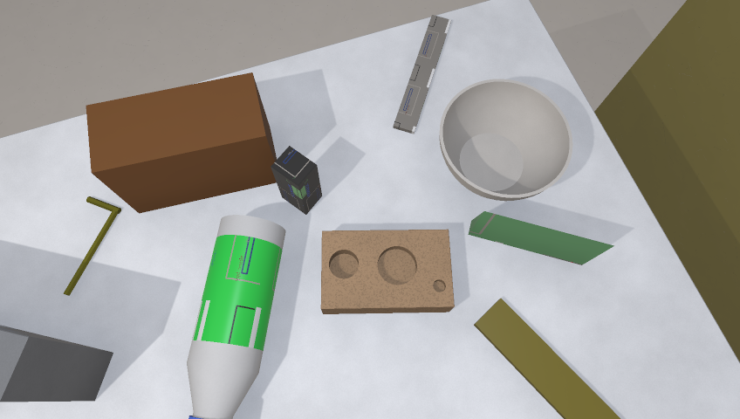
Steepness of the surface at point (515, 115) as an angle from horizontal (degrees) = 60
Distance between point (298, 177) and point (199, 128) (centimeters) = 7.5
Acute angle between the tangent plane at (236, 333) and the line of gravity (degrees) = 68
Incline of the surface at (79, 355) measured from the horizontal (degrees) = 90
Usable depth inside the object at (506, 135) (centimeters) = 4.5
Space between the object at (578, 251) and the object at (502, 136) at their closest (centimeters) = 1.3
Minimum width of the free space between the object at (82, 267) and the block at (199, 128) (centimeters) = 1.3
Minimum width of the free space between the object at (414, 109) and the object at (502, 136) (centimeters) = 3.5
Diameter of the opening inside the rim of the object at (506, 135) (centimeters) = 9.6
